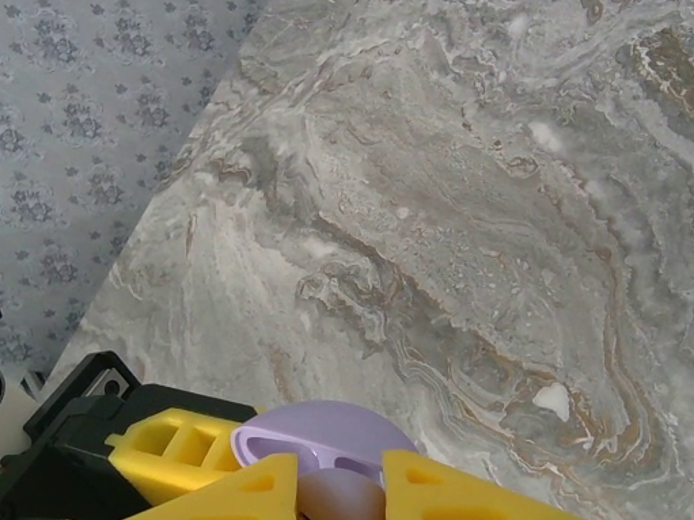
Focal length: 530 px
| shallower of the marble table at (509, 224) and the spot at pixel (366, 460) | the spot at pixel (366, 460) |
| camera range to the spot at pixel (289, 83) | 57.3 cm |
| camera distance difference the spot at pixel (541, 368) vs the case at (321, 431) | 20.4 cm |
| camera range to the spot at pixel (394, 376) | 36.3 cm |
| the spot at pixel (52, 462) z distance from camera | 13.7 cm |
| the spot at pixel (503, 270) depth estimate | 34.9 cm |
